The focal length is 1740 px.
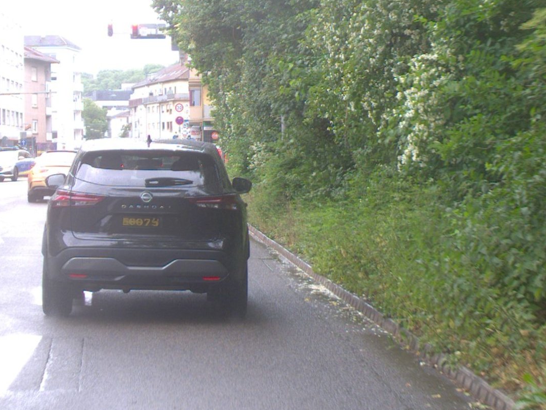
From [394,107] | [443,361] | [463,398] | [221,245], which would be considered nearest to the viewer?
[463,398]

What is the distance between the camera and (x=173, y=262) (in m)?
14.4

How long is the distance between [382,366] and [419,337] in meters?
0.93

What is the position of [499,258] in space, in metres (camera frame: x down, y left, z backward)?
(0.34, -1.44, -11.21)

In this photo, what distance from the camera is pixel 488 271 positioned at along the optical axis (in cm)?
1155

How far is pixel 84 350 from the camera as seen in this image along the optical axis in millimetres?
13563

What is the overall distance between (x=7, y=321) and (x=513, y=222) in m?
5.41

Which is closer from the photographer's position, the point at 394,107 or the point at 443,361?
the point at 443,361

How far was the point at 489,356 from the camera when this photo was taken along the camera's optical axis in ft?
35.4

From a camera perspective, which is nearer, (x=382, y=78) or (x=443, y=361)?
(x=443, y=361)

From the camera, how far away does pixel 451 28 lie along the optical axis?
606 inches

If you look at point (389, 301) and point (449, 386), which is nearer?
point (449, 386)

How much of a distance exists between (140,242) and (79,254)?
511 mm

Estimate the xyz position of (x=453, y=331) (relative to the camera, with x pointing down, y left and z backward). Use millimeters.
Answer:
(917, -1310, -12779)

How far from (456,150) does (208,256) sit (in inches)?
102

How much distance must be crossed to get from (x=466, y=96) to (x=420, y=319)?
71.1 inches

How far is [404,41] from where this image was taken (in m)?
15.4

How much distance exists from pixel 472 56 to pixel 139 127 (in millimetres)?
2799

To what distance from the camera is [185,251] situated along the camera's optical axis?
47.3ft

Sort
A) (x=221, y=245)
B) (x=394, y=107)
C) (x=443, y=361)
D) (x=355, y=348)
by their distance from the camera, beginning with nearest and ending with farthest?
1. (x=443, y=361)
2. (x=355, y=348)
3. (x=221, y=245)
4. (x=394, y=107)

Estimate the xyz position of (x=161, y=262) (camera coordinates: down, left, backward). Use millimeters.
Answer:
(470, 921, -14371)

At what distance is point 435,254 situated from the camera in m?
14.3

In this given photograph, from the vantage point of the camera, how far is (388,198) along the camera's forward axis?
1984 centimetres
